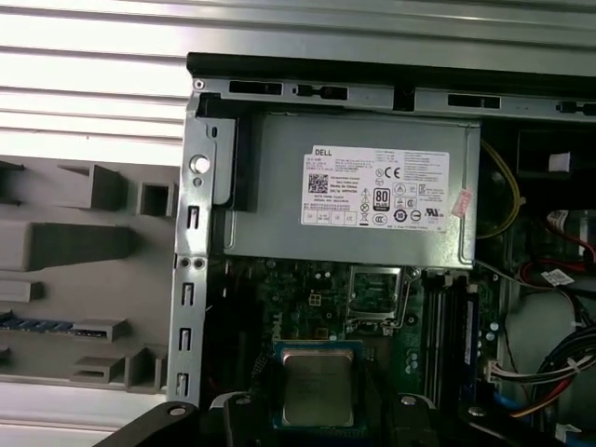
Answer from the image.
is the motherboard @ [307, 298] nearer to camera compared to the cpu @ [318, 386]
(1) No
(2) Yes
(1)
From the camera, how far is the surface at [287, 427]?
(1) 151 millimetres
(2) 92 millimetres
(1)
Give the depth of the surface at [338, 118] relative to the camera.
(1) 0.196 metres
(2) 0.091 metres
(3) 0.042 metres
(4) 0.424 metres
(1)
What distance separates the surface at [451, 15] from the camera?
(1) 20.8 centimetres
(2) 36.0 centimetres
(2)
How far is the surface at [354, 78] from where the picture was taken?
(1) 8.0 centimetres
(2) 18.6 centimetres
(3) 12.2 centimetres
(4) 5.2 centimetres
(2)
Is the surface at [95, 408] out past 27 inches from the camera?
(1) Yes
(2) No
(2)
